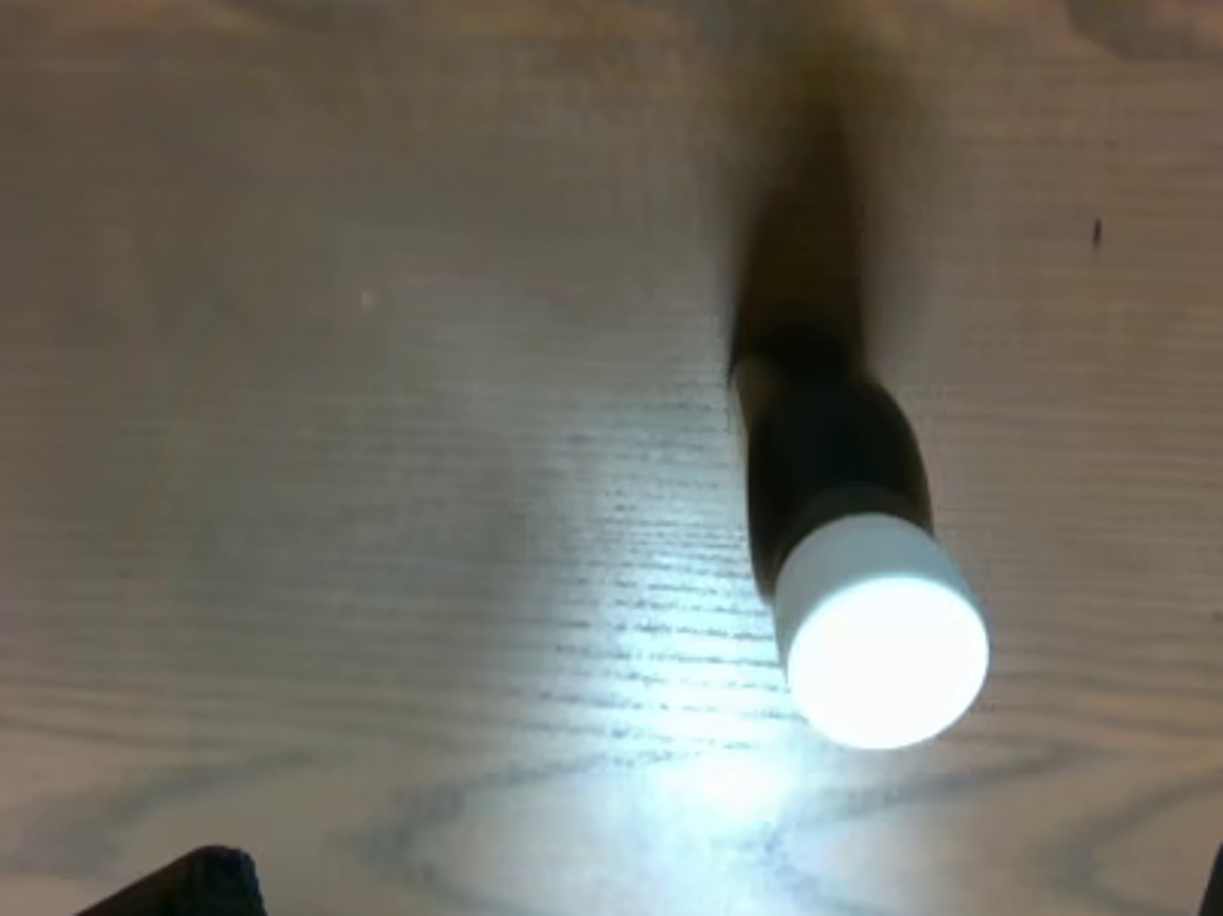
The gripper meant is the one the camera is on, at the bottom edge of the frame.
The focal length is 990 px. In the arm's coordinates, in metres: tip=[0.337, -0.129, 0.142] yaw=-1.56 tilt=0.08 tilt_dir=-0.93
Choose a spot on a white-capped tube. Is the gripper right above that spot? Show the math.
White-capped tube: pixel (871, 588)
Spot straight below the gripper: (667, 428)
Gap right in the picture ~ 0.026 m
Gap up in the picture ~ 0.010 m, after correcting for the viewing angle (in raw pixels, the point is below the landing spot)
Picture right, in the arm's axes = (cos(yaw), sin(yaw)) = (cos(-1.56), sin(-1.56)) = (0.011, -1.000)
Picture up, in the arm's axes = (-sin(yaw), cos(yaw)) = (1.000, 0.011)
Move = gap right * picture right + gap up * picture up = 0.026 * (0.011, -1.000) + 0.010 * (1.000, 0.011) = (0.010, -0.026) m
Target = tip + move = (0.337, -0.129) + (0.010, -0.026) = (0.347, -0.155) m
Distance to move = sqrt(0.010**2 + (-0.026)**2) = 0.028 m
Lined up (within 0.02 m)? 0.028 >= 0.02, so no
